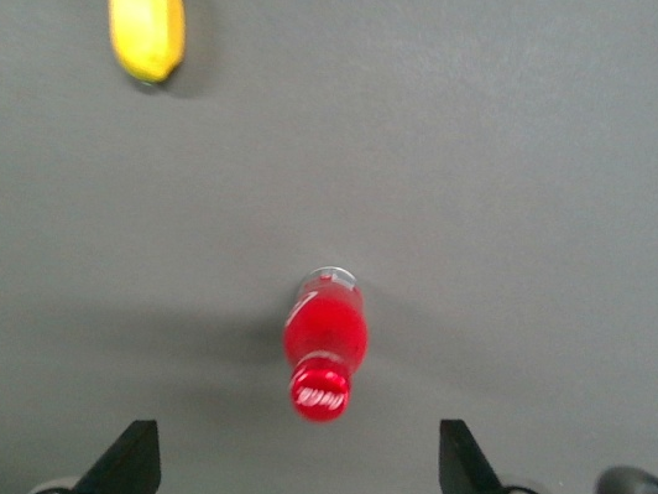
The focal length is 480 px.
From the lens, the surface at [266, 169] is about 38.0 cm away.
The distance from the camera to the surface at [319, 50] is 36.9 cm.
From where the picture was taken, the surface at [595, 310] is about 39.6 cm away.
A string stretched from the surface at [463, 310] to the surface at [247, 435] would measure 21.5 cm.
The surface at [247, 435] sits 41.0 cm from the camera.
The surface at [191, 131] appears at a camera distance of 37.7 cm.
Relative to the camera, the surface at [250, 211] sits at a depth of 38.5 cm.
